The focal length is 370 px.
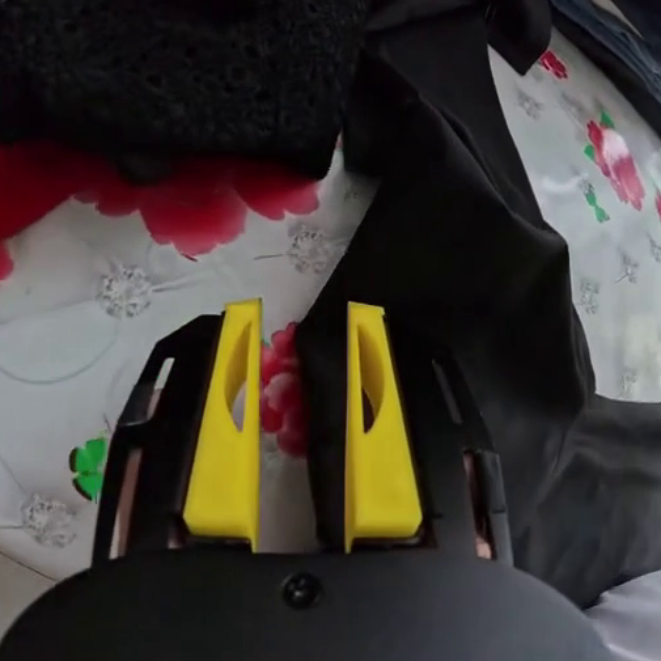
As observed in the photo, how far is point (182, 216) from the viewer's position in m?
0.225

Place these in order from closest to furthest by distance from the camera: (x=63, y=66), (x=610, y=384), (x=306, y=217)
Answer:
(x=63, y=66)
(x=306, y=217)
(x=610, y=384)

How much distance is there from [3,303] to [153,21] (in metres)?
0.192

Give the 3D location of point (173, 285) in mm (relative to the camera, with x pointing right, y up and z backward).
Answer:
(-99, 27, -218)

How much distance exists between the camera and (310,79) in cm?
20.5

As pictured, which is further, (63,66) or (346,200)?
(346,200)

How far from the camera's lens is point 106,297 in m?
0.203

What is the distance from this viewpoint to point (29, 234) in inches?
7.45

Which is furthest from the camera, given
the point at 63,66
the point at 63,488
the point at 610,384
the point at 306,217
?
the point at 610,384

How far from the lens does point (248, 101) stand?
0.597ft

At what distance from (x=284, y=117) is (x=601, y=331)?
39.5 centimetres

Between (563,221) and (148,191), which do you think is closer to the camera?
(148,191)

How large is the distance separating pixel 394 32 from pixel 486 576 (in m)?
0.391

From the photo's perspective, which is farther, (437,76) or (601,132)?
(601,132)

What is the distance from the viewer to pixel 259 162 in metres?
0.245

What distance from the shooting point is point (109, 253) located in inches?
8.16

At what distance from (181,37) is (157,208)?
11.1 centimetres

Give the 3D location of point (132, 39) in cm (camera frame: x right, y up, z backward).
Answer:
(-10.0, 14.6, -13.3)

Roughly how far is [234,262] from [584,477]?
371mm

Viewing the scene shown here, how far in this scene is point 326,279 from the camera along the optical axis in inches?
9.94

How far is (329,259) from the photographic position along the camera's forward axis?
255mm

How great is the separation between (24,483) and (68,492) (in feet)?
0.102

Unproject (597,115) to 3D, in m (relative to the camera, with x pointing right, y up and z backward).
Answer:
(0.451, 0.345, -0.452)
